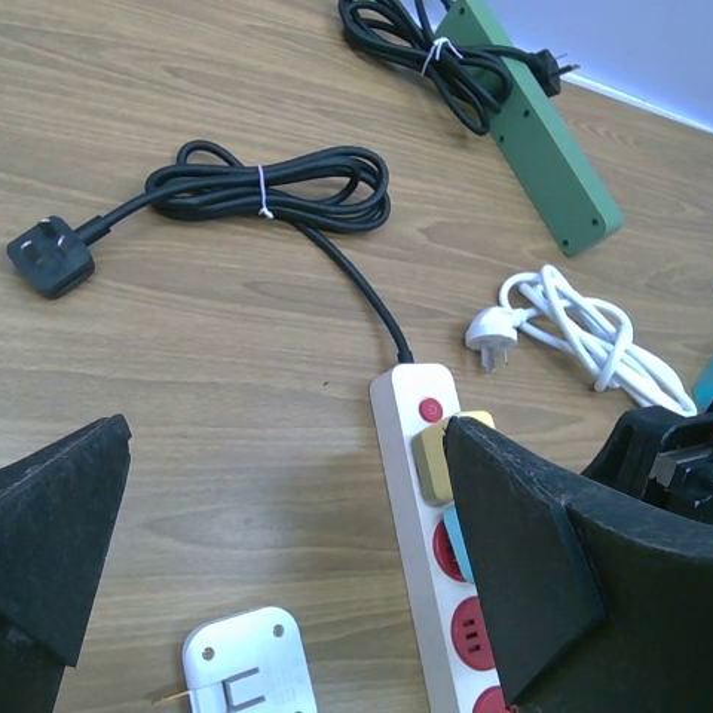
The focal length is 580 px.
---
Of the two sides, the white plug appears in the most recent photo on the right.
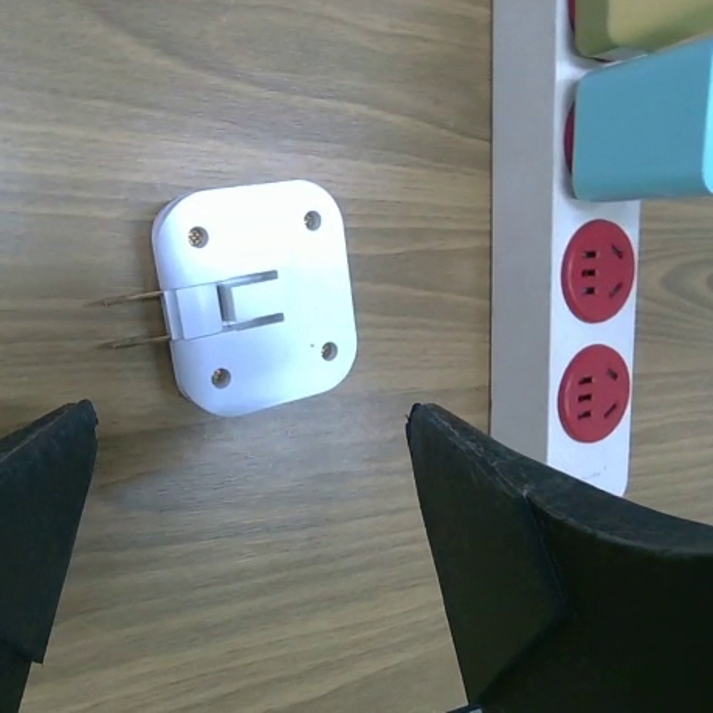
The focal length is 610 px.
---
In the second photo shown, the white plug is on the left.
